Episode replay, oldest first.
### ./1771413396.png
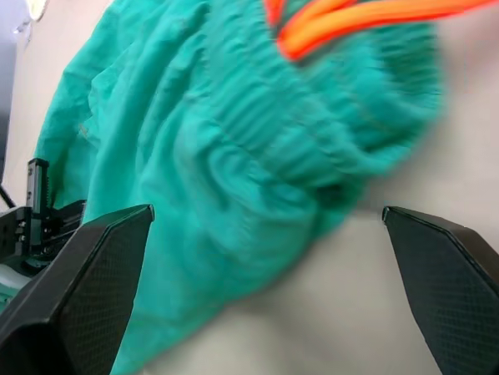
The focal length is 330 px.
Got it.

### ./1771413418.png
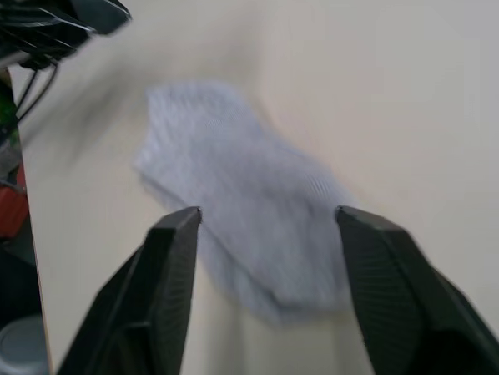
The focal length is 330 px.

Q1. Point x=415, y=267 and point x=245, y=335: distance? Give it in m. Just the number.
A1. 0.110

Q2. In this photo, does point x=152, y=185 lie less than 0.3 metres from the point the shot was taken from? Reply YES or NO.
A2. YES

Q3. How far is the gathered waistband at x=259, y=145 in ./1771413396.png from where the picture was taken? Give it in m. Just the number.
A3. 0.094

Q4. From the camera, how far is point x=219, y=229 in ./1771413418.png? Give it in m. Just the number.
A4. 0.189

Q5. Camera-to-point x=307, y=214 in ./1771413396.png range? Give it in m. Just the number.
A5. 0.104

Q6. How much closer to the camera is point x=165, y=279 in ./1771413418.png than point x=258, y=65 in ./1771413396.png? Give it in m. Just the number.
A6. 0.024

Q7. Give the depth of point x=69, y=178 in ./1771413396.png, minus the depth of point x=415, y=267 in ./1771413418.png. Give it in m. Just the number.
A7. 0.213

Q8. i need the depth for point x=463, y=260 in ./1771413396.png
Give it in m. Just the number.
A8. 0.066

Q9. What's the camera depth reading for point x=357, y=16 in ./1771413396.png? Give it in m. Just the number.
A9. 0.081

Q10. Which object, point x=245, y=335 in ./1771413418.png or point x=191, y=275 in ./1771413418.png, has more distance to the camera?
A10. point x=245, y=335 in ./1771413418.png

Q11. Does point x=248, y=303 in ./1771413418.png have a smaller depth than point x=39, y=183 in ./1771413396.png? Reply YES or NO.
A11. YES

